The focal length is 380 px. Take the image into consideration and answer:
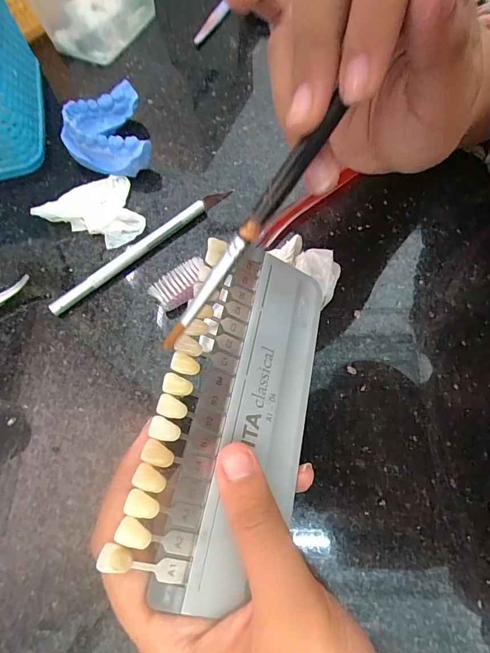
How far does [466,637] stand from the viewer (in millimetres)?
163

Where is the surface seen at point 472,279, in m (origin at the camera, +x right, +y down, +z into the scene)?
(0.137, -0.028, 0.228)

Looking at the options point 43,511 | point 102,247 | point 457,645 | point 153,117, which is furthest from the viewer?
point 153,117

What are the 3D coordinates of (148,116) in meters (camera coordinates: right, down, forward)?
(-0.075, -0.164, 0.294)

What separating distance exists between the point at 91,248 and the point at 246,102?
165 millimetres

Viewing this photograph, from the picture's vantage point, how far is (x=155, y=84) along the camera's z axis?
30.7cm

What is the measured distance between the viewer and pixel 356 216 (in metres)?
0.250

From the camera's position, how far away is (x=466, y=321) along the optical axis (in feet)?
0.719

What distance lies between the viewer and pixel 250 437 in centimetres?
15.4

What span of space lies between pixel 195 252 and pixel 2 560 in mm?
191

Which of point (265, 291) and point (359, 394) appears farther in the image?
point (359, 394)

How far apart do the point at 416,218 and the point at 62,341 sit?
0.772ft

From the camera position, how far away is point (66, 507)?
18.8 cm

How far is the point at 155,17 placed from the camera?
33.9 cm

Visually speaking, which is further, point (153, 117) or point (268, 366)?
point (153, 117)

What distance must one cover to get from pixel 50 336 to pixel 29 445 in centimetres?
6.2

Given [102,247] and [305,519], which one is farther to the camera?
[102,247]

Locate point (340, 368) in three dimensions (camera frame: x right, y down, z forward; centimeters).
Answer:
(5.3, 2.4, 21.1)

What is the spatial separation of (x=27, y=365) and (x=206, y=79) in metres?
0.259

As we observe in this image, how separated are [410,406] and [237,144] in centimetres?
21.4

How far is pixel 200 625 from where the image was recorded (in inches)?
4.78

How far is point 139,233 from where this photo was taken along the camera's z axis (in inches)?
9.74

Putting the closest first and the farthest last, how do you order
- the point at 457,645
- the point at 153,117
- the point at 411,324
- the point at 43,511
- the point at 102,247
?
the point at 457,645 < the point at 43,511 < the point at 411,324 < the point at 102,247 < the point at 153,117
